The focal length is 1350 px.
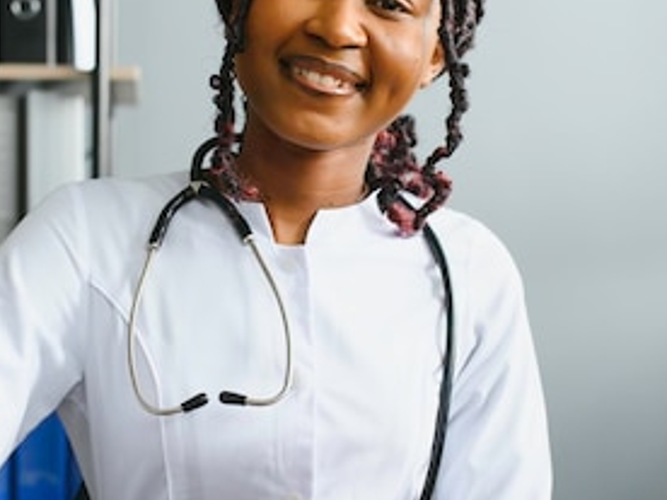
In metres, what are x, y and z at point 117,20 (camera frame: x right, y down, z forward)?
(-0.39, -0.42, 2.47)

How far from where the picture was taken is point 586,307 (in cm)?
257

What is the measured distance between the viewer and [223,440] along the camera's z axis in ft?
4.22

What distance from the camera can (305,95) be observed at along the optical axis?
1.34 metres

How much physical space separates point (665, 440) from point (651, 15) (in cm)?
81

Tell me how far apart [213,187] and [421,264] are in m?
0.23

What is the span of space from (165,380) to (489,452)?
33 centimetres

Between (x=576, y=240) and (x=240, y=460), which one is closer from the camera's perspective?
(x=240, y=460)

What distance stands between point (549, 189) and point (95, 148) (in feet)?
3.14

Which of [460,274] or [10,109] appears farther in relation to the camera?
[10,109]

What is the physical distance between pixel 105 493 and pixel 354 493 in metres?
0.26

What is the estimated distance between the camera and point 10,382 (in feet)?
3.97

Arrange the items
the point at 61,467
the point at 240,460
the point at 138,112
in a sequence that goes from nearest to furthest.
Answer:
the point at 240,460
the point at 61,467
the point at 138,112

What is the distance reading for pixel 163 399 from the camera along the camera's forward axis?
4.22ft

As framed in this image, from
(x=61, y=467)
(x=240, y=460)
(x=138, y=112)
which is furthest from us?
(x=138, y=112)

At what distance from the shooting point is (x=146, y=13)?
2.48 m

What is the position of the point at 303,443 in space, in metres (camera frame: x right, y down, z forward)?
(-0.03, 0.19, 1.30)

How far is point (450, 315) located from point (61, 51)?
967mm

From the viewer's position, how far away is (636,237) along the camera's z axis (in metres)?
2.59

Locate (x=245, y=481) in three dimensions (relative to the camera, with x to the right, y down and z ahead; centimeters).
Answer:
(-9, 22, 130)

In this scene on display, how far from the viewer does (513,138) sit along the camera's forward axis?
2.56m

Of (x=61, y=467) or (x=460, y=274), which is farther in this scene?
(x=61, y=467)

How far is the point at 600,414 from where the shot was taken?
2.57 metres
